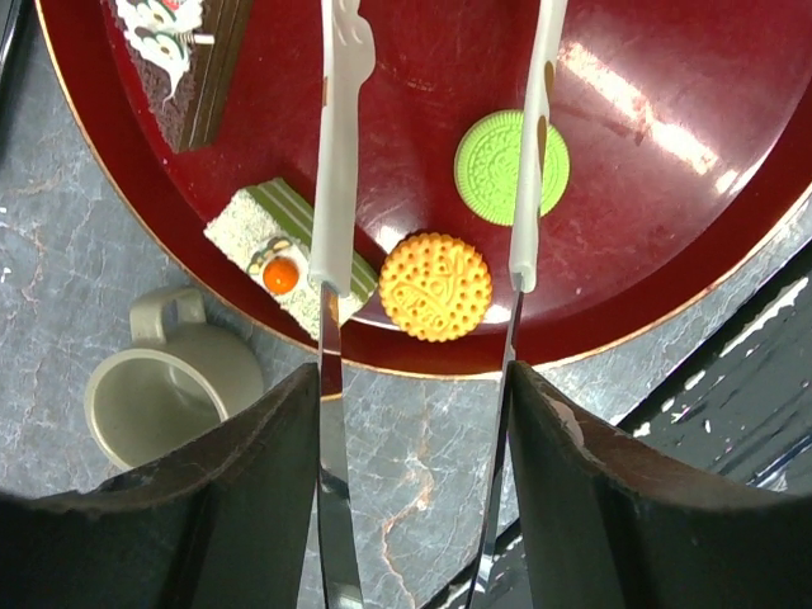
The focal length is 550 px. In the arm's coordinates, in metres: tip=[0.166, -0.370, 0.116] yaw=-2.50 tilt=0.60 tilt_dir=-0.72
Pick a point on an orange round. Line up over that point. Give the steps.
Orange round: at (437, 275)
Where the gripper would land: (445, 289)
Error right in the picture ≈ -0.004 m
Error up in the picture ≈ 0.007 m
Picture right, in the arm's axes = (cos(yaw), sin(yaw)) = (cos(-2.50), sin(-2.50)) = (-0.801, -0.598)
Picture up, in the arm's axes = (-sin(yaw), cos(yaw)) = (0.598, -0.801)
Move = error right * picture right + error up * picture up = -0.004 * (-0.801, -0.598) + 0.007 * (0.598, -0.801) = (0.007, -0.003) m
Goal = tip + move = (0.166, -0.370) + (0.007, -0.003) = (0.173, -0.373) m
Length of the move = sqrt(0.007^2 + (-0.003)^2) = 0.008 m
Already lined up (within 0.02 m)? 0.008 < 0.02, so yes
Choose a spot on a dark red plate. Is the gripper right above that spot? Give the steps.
Dark red plate: at (713, 91)
Where the gripper would land: (445, 289)
Error right in the picture ≈ 0.100 m
Error up in the picture ≈ 0.079 m
Picture right, in the arm's axes = (cos(yaw), sin(yaw)) = (cos(-2.50), sin(-2.50)) = (-0.801, -0.598)
Picture up, in the arm's axes = (-sin(yaw), cos(yaw)) = (0.598, -0.801)
Move = error right * picture right + error up * picture up = 0.100 * (-0.801, -0.598) + 0.079 * (0.598, -0.801) = (-0.033, -0.123) m
Goal = tip + move = (0.166, -0.370) + (-0.033, -0.123) = (0.133, -0.493) m
Length of the move = sqrt((-0.033)^2 + (-0.123)^2) = 0.127 m
Lined up (within 0.02 m)? 0.127 >= 0.02, so no
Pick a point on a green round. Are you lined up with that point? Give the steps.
Green round: at (489, 149)
Where the gripper would land: (445, 289)
Error right in the picture ≈ 0.017 m
Error up in the picture ≈ 0.057 m
Picture right, in the arm's axes = (cos(yaw), sin(yaw)) = (cos(-2.50), sin(-2.50)) = (-0.801, -0.598)
Picture up, in the arm's axes = (-sin(yaw), cos(yaw)) = (0.598, -0.801)
Move = error right * picture right + error up * picture up = 0.017 * (-0.801, -0.598) + 0.057 * (0.598, -0.801) = (0.020, -0.056) m
Goal = tip + move = (0.166, -0.370) + (0.020, -0.056) = (0.186, -0.426) m
Length of the move = sqrt(0.020^2 + (-0.056)^2) = 0.059 m
Lined up (within 0.02 m)? 0.059 >= 0.02, so no
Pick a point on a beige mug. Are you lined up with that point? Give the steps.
Beige mug: at (171, 386)
Where the gripper would land: (445, 289)
Error right in the picture ≈ -0.138 m
Error up in the picture ≈ -0.056 m
Picture right, in the arm's axes = (cos(yaw), sin(yaw)) = (cos(-2.50), sin(-2.50)) = (-0.801, -0.598)
Picture up, in the arm's axes = (-sin(yaw), cos(yaw)) = (0.598, -0.801)
Move = error right * picture right + error up * picture up = -0.138 * (-0.801, -0.598) + (-0.056) * (0.598, -0.801) = (0.077, 0.127) m
Goal = tip + move = (0.166, -0.370) + (0.077, 0.127) = (0.243, -0.243) m
Length of the move = sqrt(0.077^2 + 0.127^2) = 0.149 m
Lined up (within 0.02 m)? 0.149 >= 0.02, so no
